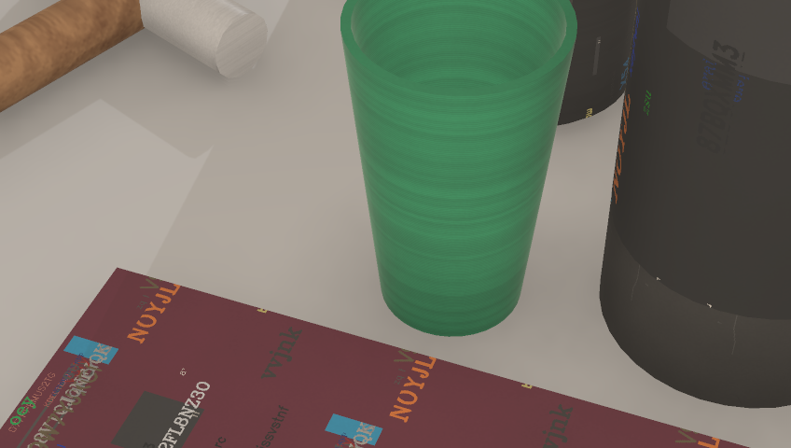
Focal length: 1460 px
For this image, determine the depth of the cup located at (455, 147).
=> approximately 15.6 inches
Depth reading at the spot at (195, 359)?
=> approximately 17.3 inches
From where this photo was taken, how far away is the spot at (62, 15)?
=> approximately 21.5 inches
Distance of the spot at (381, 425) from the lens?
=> approximately 16.6 inches
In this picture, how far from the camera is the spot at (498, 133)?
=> approximately 15.6 inches
